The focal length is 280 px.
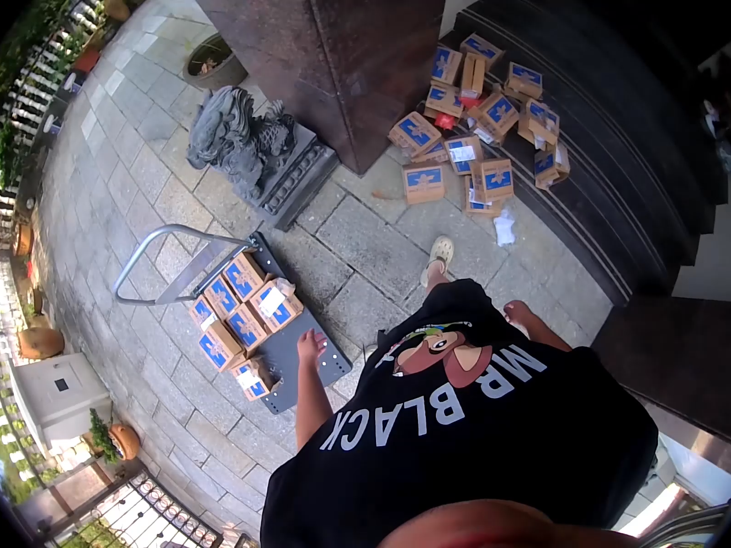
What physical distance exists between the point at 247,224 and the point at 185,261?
23.29 inches

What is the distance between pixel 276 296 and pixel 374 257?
1.852 ft

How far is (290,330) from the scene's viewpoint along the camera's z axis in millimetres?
1382

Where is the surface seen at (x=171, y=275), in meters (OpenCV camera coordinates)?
(-1.401, 0.020, 1.695)

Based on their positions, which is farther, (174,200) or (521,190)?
(174,200)

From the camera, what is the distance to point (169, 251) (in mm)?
1662

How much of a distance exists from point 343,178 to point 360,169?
126 mm

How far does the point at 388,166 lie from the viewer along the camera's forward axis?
1521 millimetres

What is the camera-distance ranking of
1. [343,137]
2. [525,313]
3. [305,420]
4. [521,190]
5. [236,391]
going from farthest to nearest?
[236,391] → [521,190] → [343,137] → [525,313] → [305,420]

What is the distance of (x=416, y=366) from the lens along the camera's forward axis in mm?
339

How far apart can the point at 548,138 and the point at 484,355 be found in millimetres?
1334

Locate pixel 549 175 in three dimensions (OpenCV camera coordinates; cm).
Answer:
(94.3, -50.1, 116.0)

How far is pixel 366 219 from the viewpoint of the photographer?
1.535 meters

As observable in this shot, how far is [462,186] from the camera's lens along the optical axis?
141.6 centimetres

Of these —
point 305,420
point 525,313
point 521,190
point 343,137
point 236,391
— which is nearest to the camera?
point 305,420

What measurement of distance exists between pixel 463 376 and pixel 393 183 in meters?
1.384

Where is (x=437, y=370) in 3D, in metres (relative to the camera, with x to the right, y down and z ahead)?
(0.084, 0.113, 0.310)

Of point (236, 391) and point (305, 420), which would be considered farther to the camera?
point (236, 391)

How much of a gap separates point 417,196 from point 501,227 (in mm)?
498

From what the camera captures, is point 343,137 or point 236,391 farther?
point 236,391

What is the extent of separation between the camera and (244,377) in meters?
1.296

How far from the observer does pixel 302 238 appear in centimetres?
155.3

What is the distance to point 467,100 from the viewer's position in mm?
1176
